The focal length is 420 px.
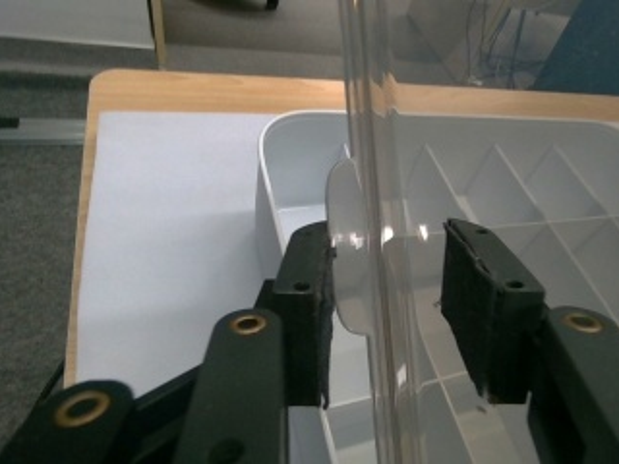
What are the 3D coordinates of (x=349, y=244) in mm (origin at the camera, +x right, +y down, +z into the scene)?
(9, 3, 96)

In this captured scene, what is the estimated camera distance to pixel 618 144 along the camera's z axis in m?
0.155

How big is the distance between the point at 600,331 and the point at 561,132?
118 millimetres

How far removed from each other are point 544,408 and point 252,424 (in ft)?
0.165

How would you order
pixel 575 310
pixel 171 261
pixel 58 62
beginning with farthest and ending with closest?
pixel 58 62 > pixel 171 261 > pixel 575 310

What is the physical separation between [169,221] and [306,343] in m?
0.225

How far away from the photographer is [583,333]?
0.210ft

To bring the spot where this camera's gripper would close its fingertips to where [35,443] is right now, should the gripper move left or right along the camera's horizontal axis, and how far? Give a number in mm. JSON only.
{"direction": "left", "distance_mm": 52}

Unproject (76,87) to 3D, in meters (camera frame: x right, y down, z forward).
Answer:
(-0.666, -0.414, 1.261)

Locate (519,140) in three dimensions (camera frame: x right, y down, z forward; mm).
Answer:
(81, -36, 156)

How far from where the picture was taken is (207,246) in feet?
0.897

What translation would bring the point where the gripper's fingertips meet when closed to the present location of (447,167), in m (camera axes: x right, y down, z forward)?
(0.034, -0.032, 0.045)

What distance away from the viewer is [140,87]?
38.3 cm

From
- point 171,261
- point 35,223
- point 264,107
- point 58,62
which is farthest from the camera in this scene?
point 58,62

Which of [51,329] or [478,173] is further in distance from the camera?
[51,329]

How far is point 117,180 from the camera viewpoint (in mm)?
294

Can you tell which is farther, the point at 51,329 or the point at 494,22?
the point at 51,329

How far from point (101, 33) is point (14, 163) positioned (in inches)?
17.73

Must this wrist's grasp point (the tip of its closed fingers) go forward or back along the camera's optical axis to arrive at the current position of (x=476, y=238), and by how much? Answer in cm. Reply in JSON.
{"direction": "back", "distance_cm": 2.1}

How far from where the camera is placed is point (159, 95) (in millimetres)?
381

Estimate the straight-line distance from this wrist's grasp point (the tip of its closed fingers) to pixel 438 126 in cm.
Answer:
7.0

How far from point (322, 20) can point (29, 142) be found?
1193 mm

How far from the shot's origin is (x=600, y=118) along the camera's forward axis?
154 millimetres

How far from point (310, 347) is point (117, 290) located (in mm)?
201

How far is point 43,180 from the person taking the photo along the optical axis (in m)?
1.054

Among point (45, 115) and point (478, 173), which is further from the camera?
point (45, 115)

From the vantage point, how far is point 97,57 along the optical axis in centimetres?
129.5
